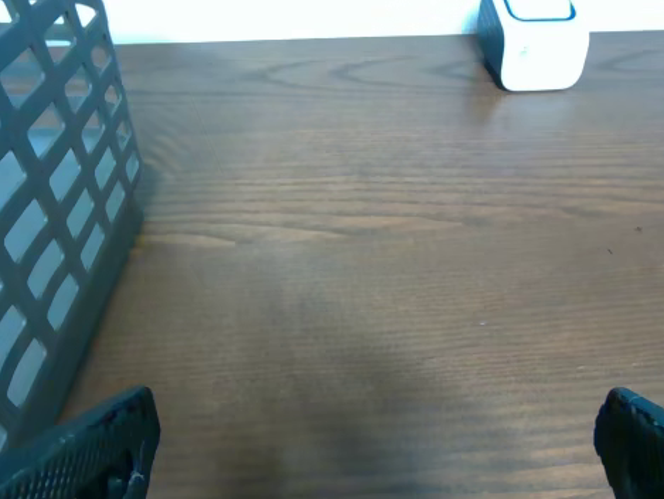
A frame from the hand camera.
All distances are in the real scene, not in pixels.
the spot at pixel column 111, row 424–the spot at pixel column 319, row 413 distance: 6.2 inches
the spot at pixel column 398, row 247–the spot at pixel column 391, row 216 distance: 1.2 inches
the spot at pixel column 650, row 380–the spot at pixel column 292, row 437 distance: 7.6 inches
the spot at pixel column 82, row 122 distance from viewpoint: 8.9 inches
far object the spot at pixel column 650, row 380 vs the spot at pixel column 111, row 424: the spot at pixel column 650, row 380
